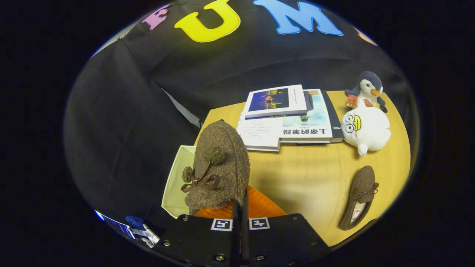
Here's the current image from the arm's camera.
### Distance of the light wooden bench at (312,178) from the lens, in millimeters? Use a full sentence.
From where the picture was taken, the light wooden bench at (312,178) is about 309 mm away.

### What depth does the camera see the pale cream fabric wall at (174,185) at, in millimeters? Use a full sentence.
From the lens, the pale cream fabric wall at (174,185) is about 344 mm away.

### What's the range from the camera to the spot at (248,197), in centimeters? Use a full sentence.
In camera coordinates, the spot at (248,197) has a depth of 11.0 cm.

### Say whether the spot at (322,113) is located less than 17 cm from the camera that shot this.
no

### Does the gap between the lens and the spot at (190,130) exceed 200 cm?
no

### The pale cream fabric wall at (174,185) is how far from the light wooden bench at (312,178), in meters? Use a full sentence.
The vector from the light wooden bench at (312,178) to the pale cream fabric wall at (174,185) has a length of 0.449 m.

